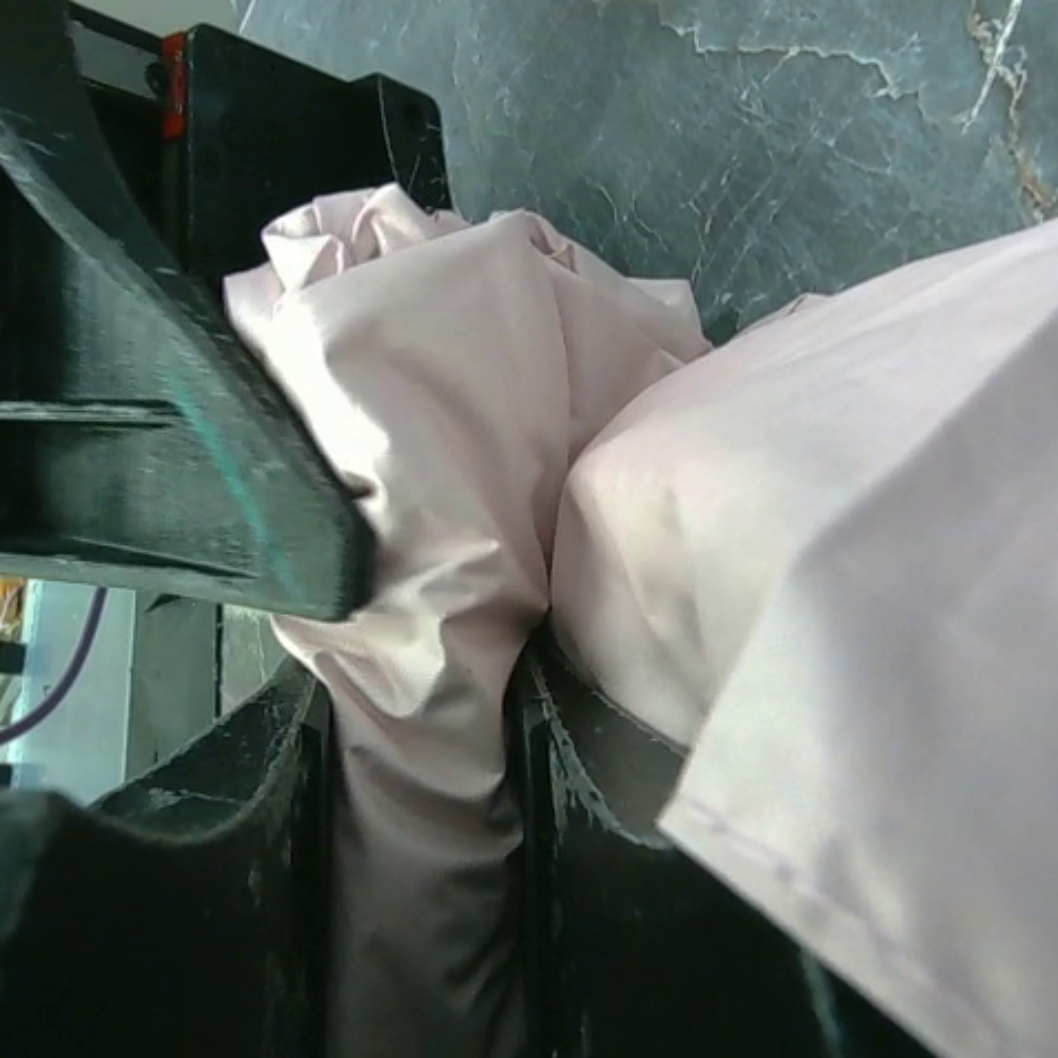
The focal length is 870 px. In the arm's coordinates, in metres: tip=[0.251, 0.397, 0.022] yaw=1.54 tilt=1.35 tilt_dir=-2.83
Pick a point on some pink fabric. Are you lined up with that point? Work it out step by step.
Pink fabric: pixel (453, 358)
Going straight down, the gripper lands at: (556, 644)
Error right in the picture ≈ 0.038 m, ignoring height (the point only appears left of the landing spot because of the viewpoint)
Error up in the picture ≈ 0.030 m
Picture right, in the arm's axes = (cos(yaw), sin(yaw)) = (cos(1.54), sin(1.54)) = (0.031, 1.000)
Picture up, in the arm's axes = (-sin(yaw), cos(yaw)) = (-1.000, 0.031)
Move = error right × picture right + error up × picture up = 0.038 × (0.031, 1.000) + 0.030 × (-1.000, 0.031) = (-0.029, 0.039) m
New position = tip + move = (0.251, 0.397) + (-0.029, 0.039) = (0.222, 0.436) m
Length of the move = √((-0.029)² + 0.039²) = 0.049 m
Lined up (within 0.02 m)? 0.049 ≥ 0.02, so no
